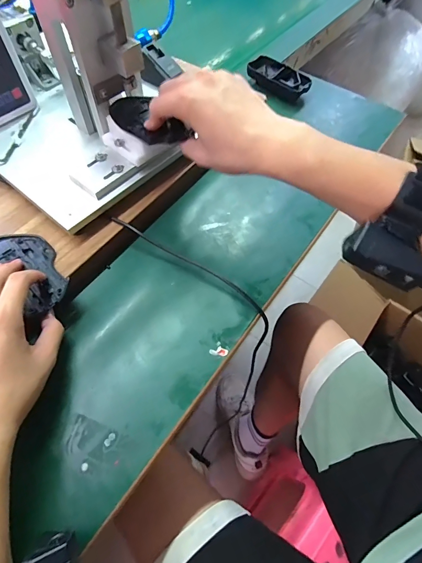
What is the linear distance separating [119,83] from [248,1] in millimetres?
1186

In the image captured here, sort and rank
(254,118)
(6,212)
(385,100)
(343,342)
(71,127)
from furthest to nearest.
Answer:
(385,100) > (343,342) > (71,127) > (6,212) > (254,118)

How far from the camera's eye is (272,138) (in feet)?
0.944

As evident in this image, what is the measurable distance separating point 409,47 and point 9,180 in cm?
136.2

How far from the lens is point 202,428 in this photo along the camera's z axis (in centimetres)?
102.4

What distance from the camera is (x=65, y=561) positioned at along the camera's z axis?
23.4cm

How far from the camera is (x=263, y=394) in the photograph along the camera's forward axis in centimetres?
71.2

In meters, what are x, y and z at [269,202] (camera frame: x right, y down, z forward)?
(0.079, -0.107, 0.455)

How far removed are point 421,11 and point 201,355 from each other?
72.54 inches

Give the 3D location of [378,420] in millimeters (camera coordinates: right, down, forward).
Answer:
(229, 190, 460)

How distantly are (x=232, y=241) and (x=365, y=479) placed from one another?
1.147 ft

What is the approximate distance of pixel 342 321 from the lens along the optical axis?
3.075ft

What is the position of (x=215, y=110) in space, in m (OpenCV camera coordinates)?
(0.004, -0.147, 0.290)

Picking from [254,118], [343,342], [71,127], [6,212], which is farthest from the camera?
[343,342]

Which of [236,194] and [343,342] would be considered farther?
[343,342]

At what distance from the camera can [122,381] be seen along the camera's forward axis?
0.333 meters

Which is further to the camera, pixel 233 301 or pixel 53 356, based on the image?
pixel 233 301

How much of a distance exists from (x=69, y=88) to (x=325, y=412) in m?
0.540

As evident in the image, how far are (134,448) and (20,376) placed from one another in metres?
0.119

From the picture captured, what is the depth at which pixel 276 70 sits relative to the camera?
0.580 metres

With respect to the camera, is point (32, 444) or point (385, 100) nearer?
point (32, 444)

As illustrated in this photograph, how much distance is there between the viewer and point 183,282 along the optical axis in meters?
0.389

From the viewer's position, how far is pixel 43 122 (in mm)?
448
